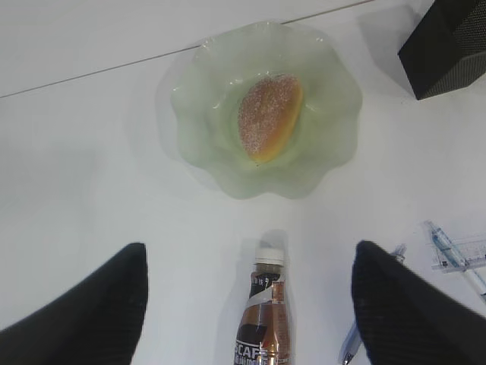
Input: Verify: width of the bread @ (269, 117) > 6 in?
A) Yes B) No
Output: B
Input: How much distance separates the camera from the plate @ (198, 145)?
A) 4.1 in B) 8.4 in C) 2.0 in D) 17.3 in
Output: D
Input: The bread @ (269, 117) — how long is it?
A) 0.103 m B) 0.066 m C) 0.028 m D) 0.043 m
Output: A
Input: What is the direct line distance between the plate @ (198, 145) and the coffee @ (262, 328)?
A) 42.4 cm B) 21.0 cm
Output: B
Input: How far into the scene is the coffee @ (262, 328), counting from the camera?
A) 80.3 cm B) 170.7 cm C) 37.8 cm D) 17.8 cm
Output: C
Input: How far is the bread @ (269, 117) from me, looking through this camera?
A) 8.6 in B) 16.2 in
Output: B
